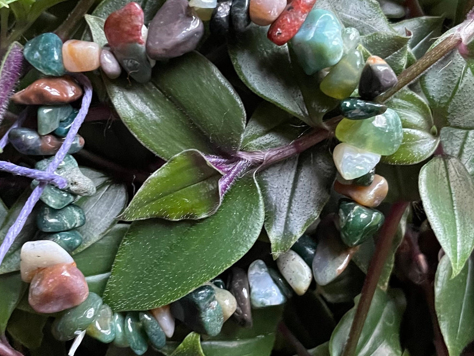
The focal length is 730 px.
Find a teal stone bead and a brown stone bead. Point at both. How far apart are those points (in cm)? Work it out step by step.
Teal stone bead: pixel (318, 41), depth ≈ 11.9 cm
Brown stone bead: pixel (49, 91), depth ≈ 12.2 cm
Offset across the image ≈ 4.5 cm
Depth offset = 12.2 - 11.9 = 0.3 cm
Straight-line distance = √(offset across the image² + depth offset²) = √(4.5² + 0.3²) = 4.5 cm
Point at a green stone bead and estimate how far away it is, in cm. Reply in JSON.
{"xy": [373, 133], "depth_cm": 12.2}
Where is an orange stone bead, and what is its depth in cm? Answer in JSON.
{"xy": [57, 288], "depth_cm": 11.8}
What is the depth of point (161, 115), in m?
0.13
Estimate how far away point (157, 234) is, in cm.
12.6
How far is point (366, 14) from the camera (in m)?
0.14
